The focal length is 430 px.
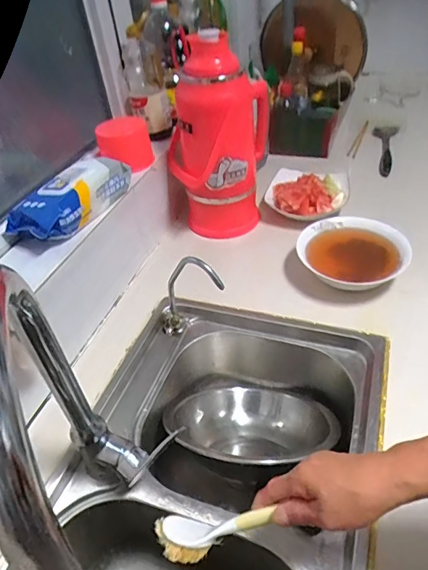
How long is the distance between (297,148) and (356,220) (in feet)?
1.865

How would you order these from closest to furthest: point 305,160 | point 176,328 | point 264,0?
point 176,328 → point 305,160 → point 264,0

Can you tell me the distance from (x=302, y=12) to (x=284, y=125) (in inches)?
16.68

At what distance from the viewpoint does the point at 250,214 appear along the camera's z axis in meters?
0.966

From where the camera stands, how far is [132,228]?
0.854m

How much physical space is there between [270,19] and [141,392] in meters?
1.130

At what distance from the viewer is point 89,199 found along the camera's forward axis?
0.712 meters

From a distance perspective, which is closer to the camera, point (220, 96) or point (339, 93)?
point (220, 96)

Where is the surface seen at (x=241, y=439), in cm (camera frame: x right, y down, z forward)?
(4.8, 27.1, 75.7)

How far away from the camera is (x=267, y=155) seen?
1.189m

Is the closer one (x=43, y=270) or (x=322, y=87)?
(x=43, y=270)

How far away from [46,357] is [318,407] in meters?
0.489

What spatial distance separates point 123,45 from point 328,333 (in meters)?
0.720

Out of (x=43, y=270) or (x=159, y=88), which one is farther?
(x=159, y=88)

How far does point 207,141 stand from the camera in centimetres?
81.9

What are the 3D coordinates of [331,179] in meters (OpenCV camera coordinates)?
(0.268, -0.240, 0.987)

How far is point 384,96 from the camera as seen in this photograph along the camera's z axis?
1.456 metres

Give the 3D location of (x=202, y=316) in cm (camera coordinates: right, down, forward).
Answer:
(-2.0, 5.7, 78.4)

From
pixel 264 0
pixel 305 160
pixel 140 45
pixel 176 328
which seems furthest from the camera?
pixel 264 0

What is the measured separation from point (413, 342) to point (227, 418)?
1.294ft

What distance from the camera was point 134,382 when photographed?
0.689 meters

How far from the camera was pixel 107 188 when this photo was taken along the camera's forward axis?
0.749 meters

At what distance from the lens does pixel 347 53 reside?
4.527ft
